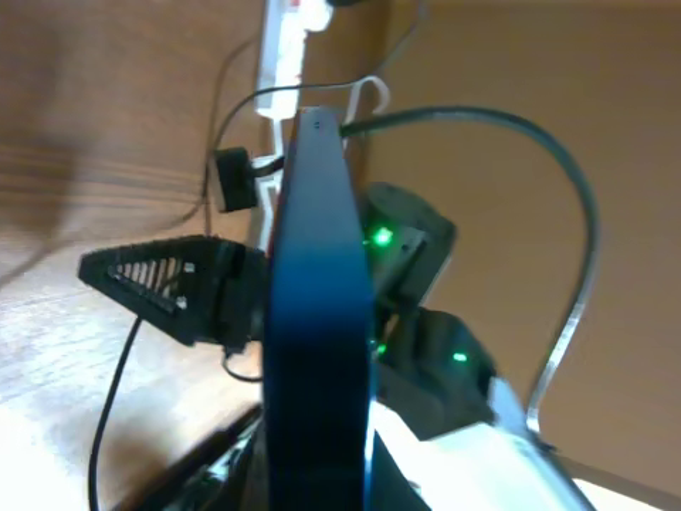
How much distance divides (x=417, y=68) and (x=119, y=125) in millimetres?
648

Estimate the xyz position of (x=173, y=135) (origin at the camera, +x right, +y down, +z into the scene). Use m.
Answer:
(-0.149, -0.107, 0.405)

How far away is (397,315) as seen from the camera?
32.3 cm

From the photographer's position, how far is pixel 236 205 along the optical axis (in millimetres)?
305

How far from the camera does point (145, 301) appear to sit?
0.888 ft

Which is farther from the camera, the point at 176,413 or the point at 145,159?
the point at 176,413

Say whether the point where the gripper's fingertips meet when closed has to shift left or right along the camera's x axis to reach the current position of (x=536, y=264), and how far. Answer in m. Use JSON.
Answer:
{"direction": "right", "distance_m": 0.346}

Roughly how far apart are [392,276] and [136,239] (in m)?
0.229

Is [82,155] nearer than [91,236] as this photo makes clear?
Yes

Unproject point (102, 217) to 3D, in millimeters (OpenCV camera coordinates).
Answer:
(-186, -29, 351)

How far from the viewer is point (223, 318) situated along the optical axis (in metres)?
0.275

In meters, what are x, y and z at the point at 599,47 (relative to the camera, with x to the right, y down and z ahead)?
(0.415, -0.334, 0.753)

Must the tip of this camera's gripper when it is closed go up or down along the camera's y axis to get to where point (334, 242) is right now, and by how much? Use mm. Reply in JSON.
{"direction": "up", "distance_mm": 36}

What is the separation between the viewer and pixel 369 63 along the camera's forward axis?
836 millimetres

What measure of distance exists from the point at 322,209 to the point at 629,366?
0.876 m

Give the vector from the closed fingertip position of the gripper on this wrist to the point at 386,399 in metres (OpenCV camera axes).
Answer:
(0.036, 0.063, 0.216)

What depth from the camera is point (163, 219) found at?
0.416 m

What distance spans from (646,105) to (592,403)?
0.497m

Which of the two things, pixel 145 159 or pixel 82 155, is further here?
pixel 145 159

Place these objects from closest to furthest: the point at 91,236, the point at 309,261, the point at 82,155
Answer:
the point at 309,261 < the point at 82,155 < the point at 91,236

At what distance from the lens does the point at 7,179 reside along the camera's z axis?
0.906 ft

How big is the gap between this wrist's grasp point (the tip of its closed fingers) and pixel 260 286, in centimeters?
18.6

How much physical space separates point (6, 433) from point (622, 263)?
83.9cm

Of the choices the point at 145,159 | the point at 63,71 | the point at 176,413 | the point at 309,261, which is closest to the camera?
the point at 309,261

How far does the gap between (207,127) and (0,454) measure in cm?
31.9

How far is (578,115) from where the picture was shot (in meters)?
0.770

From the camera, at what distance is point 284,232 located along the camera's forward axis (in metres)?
0.067
